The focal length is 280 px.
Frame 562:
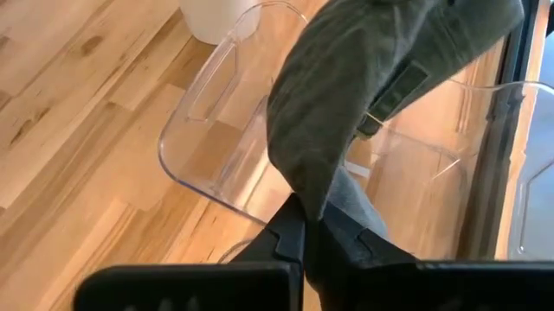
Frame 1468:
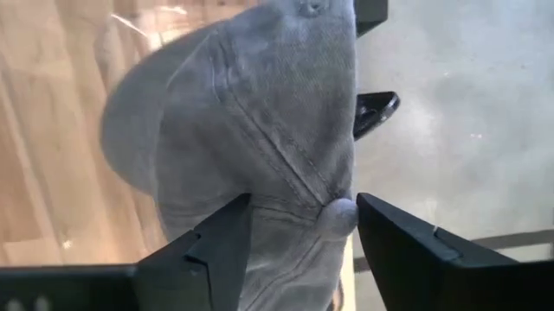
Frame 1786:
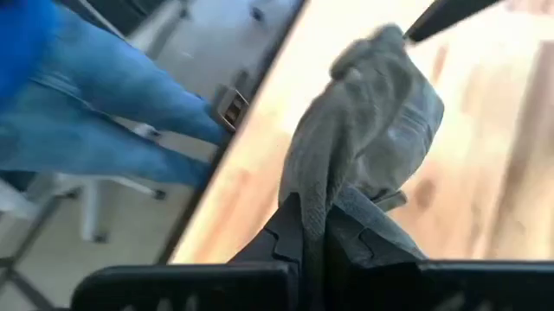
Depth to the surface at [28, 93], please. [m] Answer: about 0.532 meters
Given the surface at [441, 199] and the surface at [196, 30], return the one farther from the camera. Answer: the surface at [196, 30]
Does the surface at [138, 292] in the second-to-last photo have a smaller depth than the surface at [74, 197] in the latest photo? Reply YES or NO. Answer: YES
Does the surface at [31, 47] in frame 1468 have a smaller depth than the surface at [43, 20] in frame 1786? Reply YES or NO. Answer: YES
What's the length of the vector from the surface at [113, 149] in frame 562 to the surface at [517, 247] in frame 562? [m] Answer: about 0.405 meters
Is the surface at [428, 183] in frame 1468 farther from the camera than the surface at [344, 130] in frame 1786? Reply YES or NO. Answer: YES
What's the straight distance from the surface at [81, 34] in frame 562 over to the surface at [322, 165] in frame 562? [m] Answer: about 0.416 meters
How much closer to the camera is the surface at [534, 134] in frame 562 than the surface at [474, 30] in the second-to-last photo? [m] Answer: 0.835 meters
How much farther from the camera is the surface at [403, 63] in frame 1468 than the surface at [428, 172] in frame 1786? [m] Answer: 0.813 meters
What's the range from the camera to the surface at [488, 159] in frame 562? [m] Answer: about 0.286 meters
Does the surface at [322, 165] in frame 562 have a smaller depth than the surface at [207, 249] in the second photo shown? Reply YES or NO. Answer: NO
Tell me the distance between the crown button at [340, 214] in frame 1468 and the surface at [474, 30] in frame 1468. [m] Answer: about 1.393 meters
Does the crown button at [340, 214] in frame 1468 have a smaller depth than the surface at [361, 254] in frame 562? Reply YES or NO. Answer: NO
